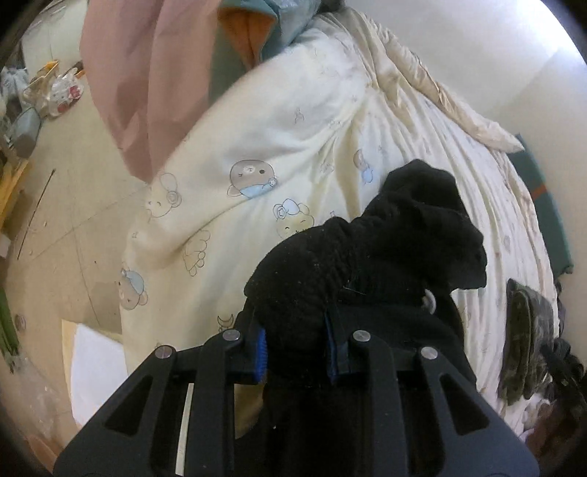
- Which sits closer to the camera, the surface at 375,123 or the surface at 215,59, in this frame? Use a full sentence.
- Of the surface at 215,59 and the surface at 375,123, the one nearer the lens is the surface at 215,59.
- Does the surface at 253,189 appear deeper in the image than the surface at 471,347? Reply YES or NO.
- NO.
- What distance is there between the surface at 215,59 and the surface at 471,347? Use a full sentence.
- The 3D distance between the surface at 215,59 and the surface at 471,347 comes to 59.4cm.
- Tell me the distance between the surface at 277,124 and the surface at 375,123. Use a full sentence.
- The actual distance between the surface at 277,124 and the surface at 375,123 is close to 27.0cm.
